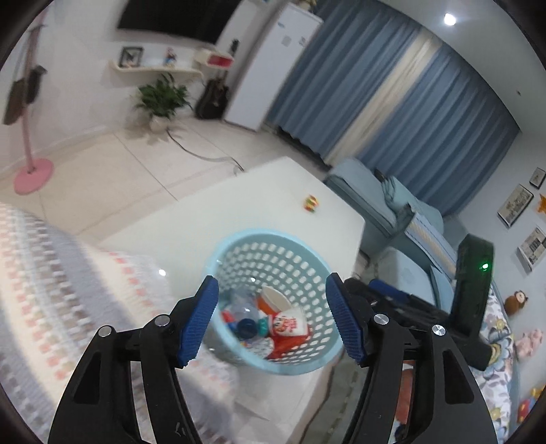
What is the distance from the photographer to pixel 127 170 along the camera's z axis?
111.7 cm

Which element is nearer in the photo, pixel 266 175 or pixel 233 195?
pixel 233 195

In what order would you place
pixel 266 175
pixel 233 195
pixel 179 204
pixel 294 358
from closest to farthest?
1. pixel 294 358
2. pixel 179 204
3. pixel 233 195
4. pixel 266 175

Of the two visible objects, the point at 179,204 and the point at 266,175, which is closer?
the point at 179,204

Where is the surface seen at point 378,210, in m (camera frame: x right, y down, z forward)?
(0.792, -0.114, 1.431)

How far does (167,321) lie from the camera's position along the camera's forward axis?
2.82 inches

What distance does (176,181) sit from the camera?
1284mm

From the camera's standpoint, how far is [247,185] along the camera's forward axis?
2.966ft

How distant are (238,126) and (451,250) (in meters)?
2.56

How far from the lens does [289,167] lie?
122.6 cm

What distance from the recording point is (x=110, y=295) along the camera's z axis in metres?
0.12

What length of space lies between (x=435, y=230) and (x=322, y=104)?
186.1cm

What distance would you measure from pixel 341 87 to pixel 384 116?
0.59 meters

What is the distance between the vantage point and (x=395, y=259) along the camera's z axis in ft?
3.82

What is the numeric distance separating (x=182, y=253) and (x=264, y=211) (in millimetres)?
390

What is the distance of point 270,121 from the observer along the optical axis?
2.52 meters

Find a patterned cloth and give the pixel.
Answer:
[68,273]

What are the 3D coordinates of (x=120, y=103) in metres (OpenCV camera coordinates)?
(-1.226, -0.990, 1.141)
